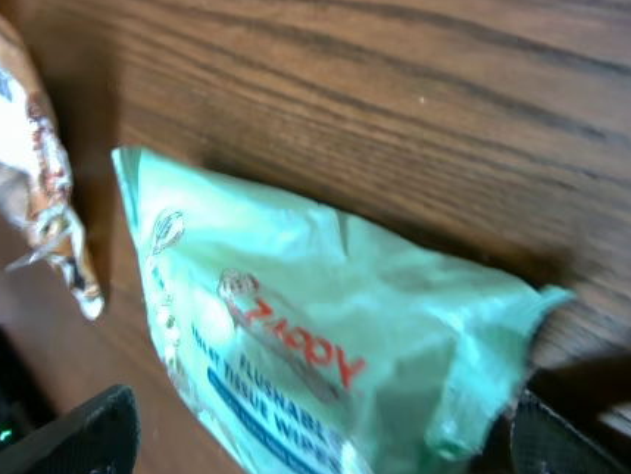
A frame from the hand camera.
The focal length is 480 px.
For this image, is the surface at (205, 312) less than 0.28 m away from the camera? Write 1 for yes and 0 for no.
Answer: 1
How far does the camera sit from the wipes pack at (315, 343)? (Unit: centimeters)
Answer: Somewhere near 9.5 cm.
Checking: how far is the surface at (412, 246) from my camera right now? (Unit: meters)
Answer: Depth: 0.101 m.
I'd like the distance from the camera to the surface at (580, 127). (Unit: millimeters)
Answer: Close to 76 mm.
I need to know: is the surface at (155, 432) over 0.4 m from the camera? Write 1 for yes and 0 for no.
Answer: 0
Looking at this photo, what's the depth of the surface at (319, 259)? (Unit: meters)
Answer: Looks like 0.105 m.
